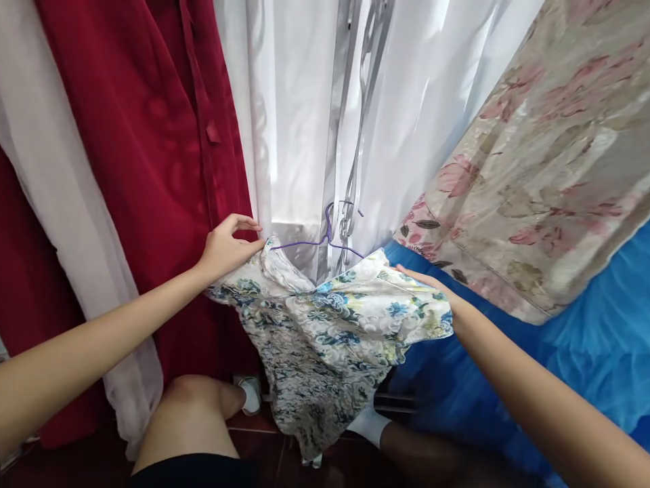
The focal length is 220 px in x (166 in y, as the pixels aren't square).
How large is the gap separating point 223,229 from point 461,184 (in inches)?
21.31

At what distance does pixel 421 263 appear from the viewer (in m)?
0.585

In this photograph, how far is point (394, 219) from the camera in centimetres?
70.8

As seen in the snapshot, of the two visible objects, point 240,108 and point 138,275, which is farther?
point 240,108

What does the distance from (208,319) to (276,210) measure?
1.628 feet

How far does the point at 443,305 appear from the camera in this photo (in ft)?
1.051

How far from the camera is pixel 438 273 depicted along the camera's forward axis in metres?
0.517

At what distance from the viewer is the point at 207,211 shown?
0.461 metres

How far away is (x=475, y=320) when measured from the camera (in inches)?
11.57

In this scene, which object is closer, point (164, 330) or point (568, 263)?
point (568, 263)

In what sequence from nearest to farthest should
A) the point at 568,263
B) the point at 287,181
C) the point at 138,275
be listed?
the point at 568,263, the point at 138,275, the point at 287,181

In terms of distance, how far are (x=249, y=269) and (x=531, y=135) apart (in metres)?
0.592

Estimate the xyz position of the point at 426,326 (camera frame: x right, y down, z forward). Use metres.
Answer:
(0.146, 0.157, 0.310)

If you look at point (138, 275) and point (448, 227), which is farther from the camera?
point (448, 227)

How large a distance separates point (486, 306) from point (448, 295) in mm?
120

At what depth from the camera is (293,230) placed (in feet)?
2.490

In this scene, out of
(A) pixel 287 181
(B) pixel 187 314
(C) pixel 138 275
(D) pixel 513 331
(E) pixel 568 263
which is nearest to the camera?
(E) pixel 568 263

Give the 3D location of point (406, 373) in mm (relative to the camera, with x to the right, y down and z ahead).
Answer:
(232, 488, 617)

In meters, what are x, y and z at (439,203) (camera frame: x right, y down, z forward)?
(0.288, -0.135, 0.545)

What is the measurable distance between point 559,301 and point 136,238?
691 mm

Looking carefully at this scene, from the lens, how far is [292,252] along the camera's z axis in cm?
82.5

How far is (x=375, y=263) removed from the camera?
13.59 inches

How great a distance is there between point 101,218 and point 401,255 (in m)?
0.633
